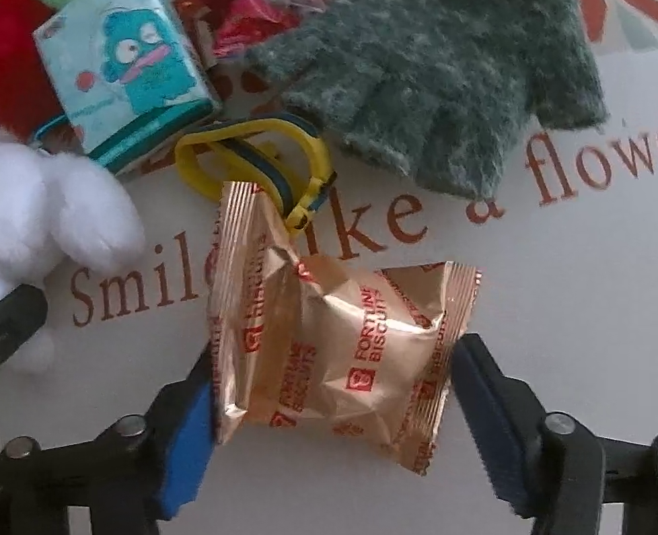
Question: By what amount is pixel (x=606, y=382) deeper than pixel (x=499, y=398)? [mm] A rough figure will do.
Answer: ~30 mm.

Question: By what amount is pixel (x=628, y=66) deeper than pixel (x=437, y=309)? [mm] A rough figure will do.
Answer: ~21 mm.

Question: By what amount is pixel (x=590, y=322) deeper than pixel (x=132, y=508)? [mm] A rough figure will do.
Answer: ~62 mm.

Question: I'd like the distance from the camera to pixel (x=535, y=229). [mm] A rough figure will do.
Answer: ~125 mm.

